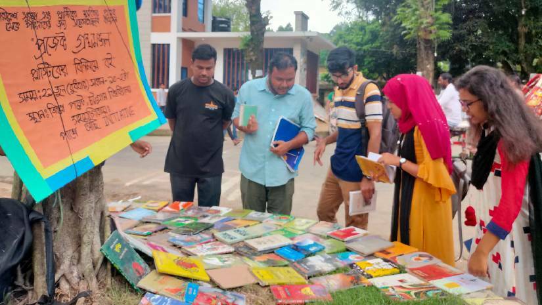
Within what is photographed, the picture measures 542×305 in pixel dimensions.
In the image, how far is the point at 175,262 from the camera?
6.95ft

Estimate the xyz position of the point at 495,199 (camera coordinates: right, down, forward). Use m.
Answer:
(1.19, 0.25, 2.37)

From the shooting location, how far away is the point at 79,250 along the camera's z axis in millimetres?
2076

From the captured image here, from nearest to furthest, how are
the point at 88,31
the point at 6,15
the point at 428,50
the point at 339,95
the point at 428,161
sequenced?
the point at 6,15, the point at 88,31, the point at 428,161, the point at 339,95, the point at 428,50

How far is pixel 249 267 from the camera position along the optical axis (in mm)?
2182

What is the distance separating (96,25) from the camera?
6.80 feet

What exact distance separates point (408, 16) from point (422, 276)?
1374cm

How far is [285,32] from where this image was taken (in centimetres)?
1638

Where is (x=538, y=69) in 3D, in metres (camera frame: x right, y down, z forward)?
(10.44, -3.23, 17.42)

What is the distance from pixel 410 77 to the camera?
8.68 feet

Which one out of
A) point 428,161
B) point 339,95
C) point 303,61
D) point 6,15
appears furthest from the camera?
point 303,61

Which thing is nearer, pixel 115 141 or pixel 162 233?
pixel 115 141

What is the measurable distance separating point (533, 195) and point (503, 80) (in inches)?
22.8

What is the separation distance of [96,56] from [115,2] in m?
0.31

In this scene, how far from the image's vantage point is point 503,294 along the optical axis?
238 centimetres

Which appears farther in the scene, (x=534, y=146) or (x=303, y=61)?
(x=303, y=61)

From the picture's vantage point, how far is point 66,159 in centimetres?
183

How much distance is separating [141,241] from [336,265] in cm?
103

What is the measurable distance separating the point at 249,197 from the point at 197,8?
58.5 feet

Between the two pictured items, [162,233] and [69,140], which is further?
[162,233]

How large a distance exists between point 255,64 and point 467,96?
9.89 meters

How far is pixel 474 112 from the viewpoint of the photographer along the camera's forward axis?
2258mm

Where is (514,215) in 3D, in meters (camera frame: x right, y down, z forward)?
(1.13, 0.29, 2.07)
